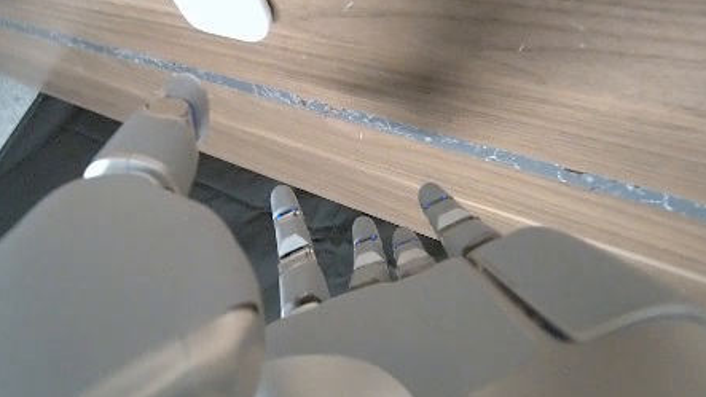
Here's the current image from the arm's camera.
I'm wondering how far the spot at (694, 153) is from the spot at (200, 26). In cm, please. approx 28.1 centimetres
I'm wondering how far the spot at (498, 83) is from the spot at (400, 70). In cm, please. approx 5.2 centimetres
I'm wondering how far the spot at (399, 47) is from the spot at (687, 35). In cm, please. approx 11.0 centimetres
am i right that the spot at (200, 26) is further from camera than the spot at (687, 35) yes
